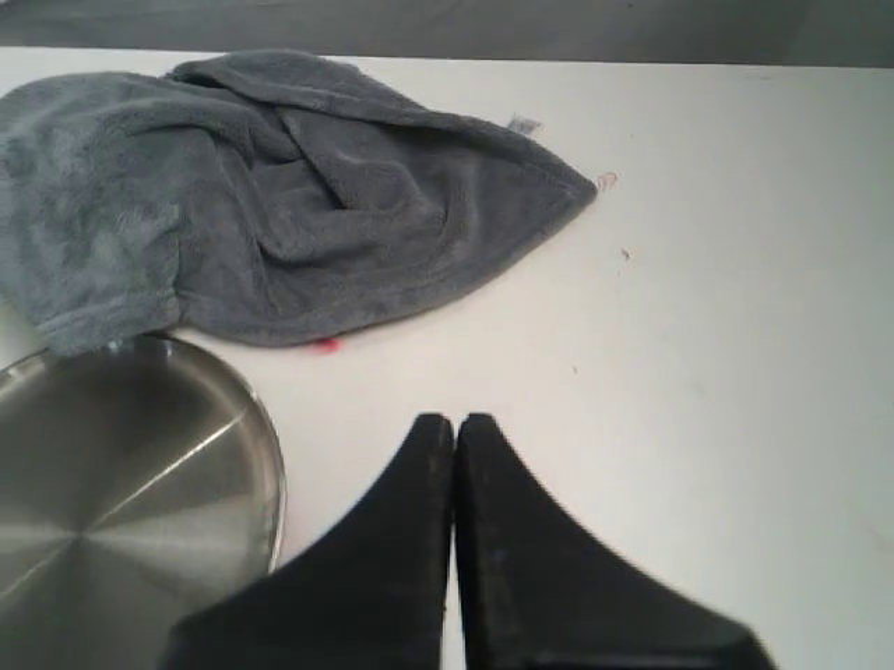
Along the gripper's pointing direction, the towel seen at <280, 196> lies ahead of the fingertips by seventeen inches.
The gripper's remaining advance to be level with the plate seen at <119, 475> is eleven inches.
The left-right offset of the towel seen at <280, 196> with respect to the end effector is five inches left.
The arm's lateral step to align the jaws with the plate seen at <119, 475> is eight inches left.
